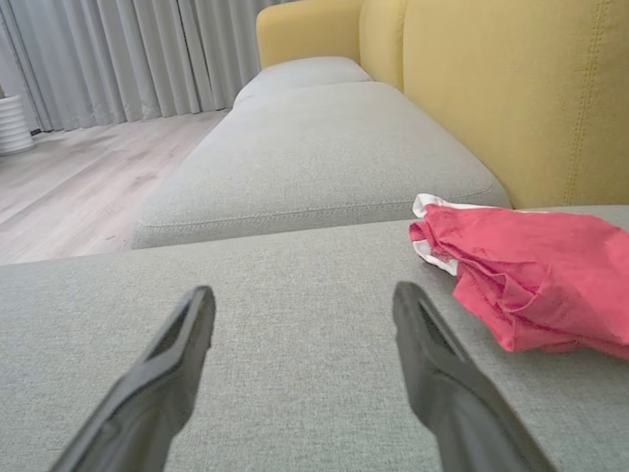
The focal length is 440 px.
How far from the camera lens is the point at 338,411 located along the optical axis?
222mm

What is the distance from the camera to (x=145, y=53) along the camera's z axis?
11.230 feet

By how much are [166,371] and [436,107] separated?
3.642 ft

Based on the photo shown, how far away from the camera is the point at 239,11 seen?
3.316m

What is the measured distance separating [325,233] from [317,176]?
232 mm

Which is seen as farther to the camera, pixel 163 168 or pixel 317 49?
pixel 317 49

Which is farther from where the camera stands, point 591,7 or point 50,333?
point 591,7

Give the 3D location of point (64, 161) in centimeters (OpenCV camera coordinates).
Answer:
(-146.0, -43.5, 255.0)

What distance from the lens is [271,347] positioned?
0.268 meters

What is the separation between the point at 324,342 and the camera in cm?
26.9

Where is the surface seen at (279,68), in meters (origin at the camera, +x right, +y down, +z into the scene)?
(-0.185, -0.856, 2.328)

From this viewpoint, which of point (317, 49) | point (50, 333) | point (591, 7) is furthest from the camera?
point (317, 49)

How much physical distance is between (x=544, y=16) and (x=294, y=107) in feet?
2.114

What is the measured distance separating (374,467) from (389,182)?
479 millimetres

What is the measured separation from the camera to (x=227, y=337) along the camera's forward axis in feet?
0.922

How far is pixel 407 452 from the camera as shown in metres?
0.198

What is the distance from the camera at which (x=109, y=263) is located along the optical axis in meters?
0.418

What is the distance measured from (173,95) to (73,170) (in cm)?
141.8

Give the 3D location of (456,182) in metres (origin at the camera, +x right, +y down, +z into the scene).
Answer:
(0.197, -0.073, 0.627)

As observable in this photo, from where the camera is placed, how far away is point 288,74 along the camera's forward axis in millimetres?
2053

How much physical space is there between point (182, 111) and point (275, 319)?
3617mm

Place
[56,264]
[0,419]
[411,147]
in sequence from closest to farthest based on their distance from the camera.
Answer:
1. [0,419]
2. [56,264]
3. [411,147]

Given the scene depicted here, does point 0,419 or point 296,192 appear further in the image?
point 296,192
